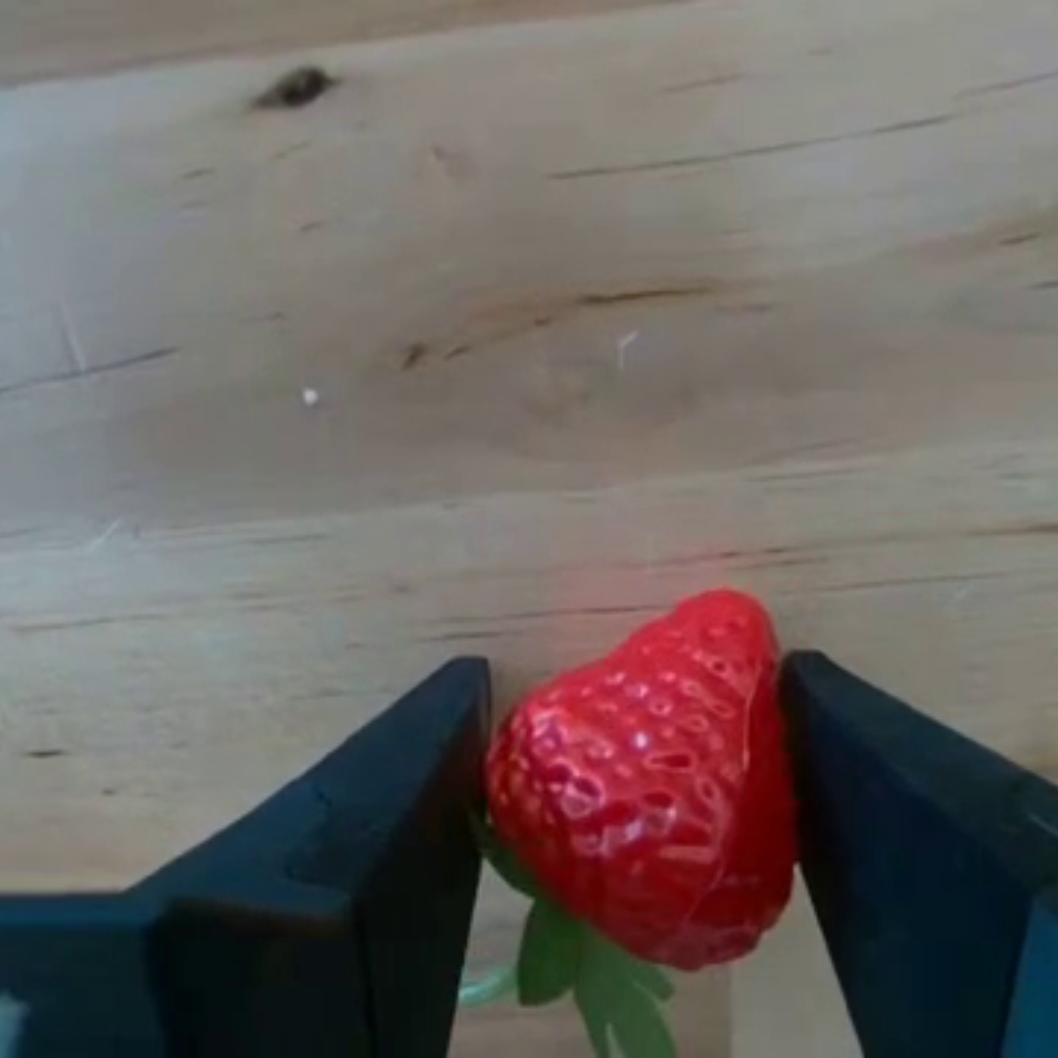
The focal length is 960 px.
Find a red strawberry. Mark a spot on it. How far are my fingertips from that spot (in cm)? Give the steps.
Where the fingertips would meet: at (636, 697), depth ≈ 10.9 cm
Red strawberry: at (642, 794), depth ≈ 8.7 cm
Ahead = object depth − fingertip depth = 8.7 − 10.9 = -2.2 cm
Right of the fingertips ≈ -0.2 cm
Down from the fingertips ≈ 0.5 cm
Total distance = √(ahead² + right² + down²) = √((-2.2)² + (-0.2)² + 0.5²) = 2.3 cm
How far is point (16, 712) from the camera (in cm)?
10.6
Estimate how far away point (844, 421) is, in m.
0.095
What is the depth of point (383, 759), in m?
0.078
